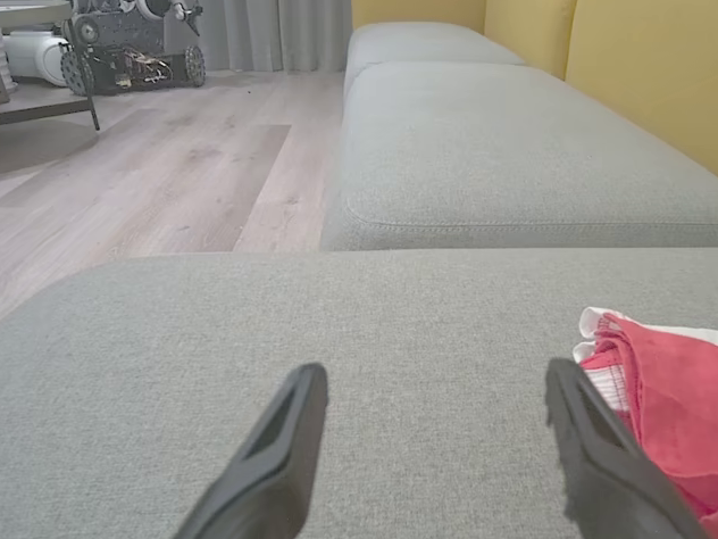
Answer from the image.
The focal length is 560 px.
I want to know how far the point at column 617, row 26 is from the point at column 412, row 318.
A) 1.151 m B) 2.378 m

A

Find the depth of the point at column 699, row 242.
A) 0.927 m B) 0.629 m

B

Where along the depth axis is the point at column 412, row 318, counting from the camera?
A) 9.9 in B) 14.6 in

B

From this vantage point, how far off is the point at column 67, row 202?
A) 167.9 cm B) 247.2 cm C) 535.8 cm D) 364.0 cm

A

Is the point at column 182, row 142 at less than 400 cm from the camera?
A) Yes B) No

A

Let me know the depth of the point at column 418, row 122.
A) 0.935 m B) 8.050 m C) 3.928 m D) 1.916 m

A

